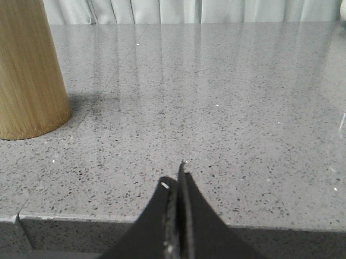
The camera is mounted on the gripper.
Along the viewing direction, how far away is the surface at (243, 135)? Round it.
=> Looks like 10 inches.
From where this photo was taken, how far away is the bamboo holder near (27, 71)? Round it.
=> That's 9 inches.
camera to the surface at (29, 21) distance pls
Round it.
=> It's about 9 inches away.
what is distance between the bamboo holder near (27, 71) and the surface at (314, 205)
Round it.
=> About 10 inches apart.
Is the surface at (11, 110) located more distant from the camera compared to the surface at (76, 189)? Answer yes or no.
=> Yes
Please tell me the depth of the surface at (314, 205) as seen from the camera. Round it.
=> Depth: 7 inches.
